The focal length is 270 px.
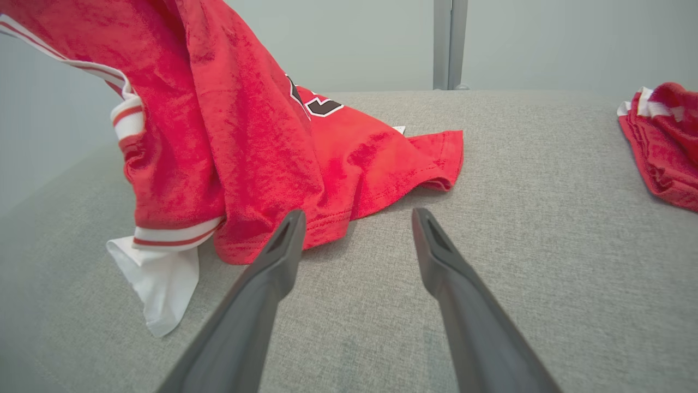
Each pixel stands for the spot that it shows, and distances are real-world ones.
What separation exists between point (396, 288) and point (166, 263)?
15.5 centimetres

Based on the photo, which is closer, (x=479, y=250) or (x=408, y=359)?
(x=408, y=359)

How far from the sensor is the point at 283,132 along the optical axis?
0.657ft

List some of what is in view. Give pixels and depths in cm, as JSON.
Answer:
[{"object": "garment", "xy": [261, 141], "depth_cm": 19.9}]

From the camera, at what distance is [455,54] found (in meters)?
0.619

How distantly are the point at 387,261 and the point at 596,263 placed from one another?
124 millimetres

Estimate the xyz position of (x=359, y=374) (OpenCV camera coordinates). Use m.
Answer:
(0.006, 0.096, 0.144)

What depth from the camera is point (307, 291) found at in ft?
0.591

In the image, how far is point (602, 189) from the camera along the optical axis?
0.192m

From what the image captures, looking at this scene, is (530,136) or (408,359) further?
(530,136)

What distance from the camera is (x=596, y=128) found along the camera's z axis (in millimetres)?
248

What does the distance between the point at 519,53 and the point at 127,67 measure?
0.699 m

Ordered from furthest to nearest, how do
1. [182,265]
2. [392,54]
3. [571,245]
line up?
1. [392,54]
2. [182,265]
3. [571,245]

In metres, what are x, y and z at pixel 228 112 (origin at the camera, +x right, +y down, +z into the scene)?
(-0.081, -0.057, 0.183)

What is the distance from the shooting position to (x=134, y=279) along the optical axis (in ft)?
0.545

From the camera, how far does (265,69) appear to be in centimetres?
20.5

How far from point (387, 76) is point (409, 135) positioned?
1.573ft

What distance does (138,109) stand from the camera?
0.490 ft
